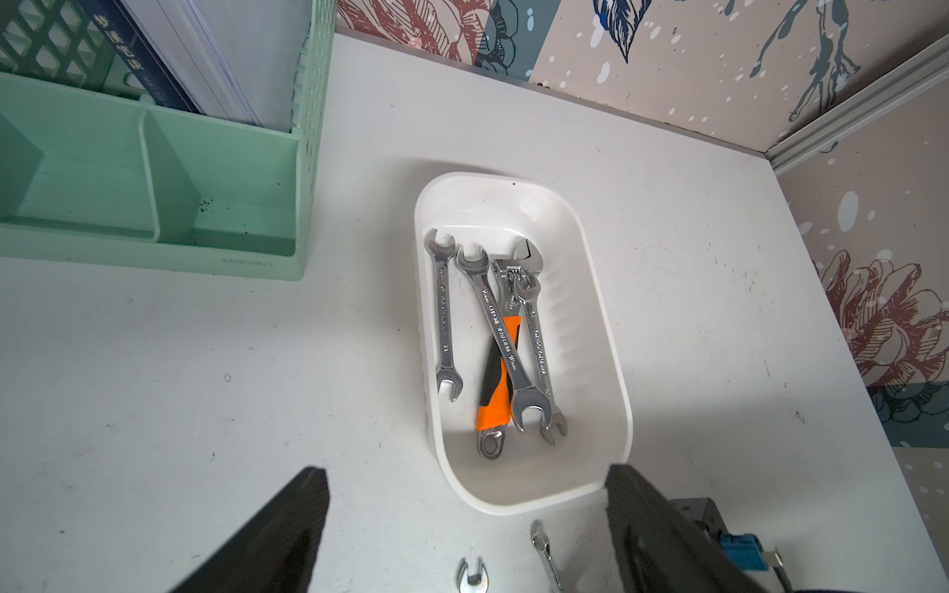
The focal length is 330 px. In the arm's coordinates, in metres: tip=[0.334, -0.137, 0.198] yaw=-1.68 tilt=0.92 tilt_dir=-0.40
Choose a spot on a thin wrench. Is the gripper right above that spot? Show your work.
Thin wrench: pixel (543, 554)
Where the gripper would land: (382, 453)
Error right in the picture: about 0.138 m
Error up in the picture: about -0.073 m
Picture right, in the arm's axes = (cos(yaw), sin(yaw)) = (cos(-1.68), sin(-1.68)) = (-0.109, -0.994)
Picture up, in the arm's axes = (-sin(yaw), cos(yaw)) = (0.994, -0.109)
Move = error right * picture right + error up * picture up = 0.138 * (-0.109, -0.994) + (-0.073) * (0.994, -0.109) = (-0.088, -0.129) m
Goal = tip + move = (0.334, -0.137) + (-0.088, -0.129) = (0.246, -0.266) m
Distance to move = sqrt((-0.088)^2 + (-0.129)^2) = 0.156 m
Lined up (within 0.02 m)? 0.156 >= 0.02, so no
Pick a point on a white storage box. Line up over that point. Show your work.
White storage box: pixel (493, 204)
Where the gripper would land: (382, 453)
Error right in the picture: about 0.083 m
Error up in the picture: about 0.213 m
Picture right, in the arm's axes = (cos(yaw), sin(yaw)) = (cos(-1.68), sin(-1.68)) = (-0.109, -0.994)
Picture up, in the arm's axes = (-sin(yaw), cos(yaw)) = (0.994, -0.109)
Move = error right * picture right + error up * picture up = 0.083 * (-0.109, -0.994) + 0.213 * (0.994, -0.109) = (0.203, -0.106) m
Goal = tip + move = (0.334, -0.137) + (0.203, -0.106) = (0.537, -0.243) m
Distance to move = sqrt(0.203^2 + (-0.106)^2) = 0.229 m
Already lined up (within 0.02 m)? 0.229 >= 0.02, so no
